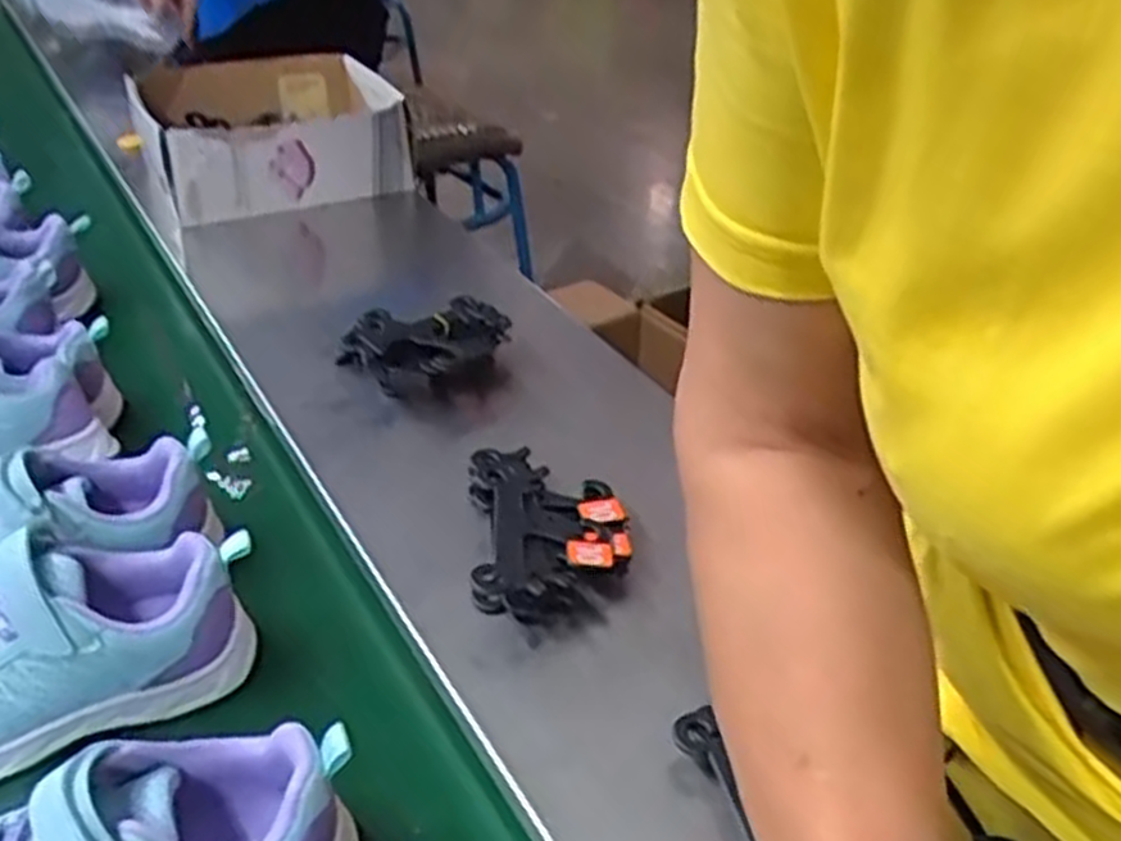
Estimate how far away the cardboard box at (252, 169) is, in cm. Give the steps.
Edges: (145, 168), (405, 111)
Real span ≈ 25.8 cm
Apparent span = sqrt((405 - 145)^2 + (168 - 111)^2) = 266 px
Focal length ≈ 1030 px
Depth = focal length * real span / apparent span = 1030 * 25.8 / 266 = 99.9 cm
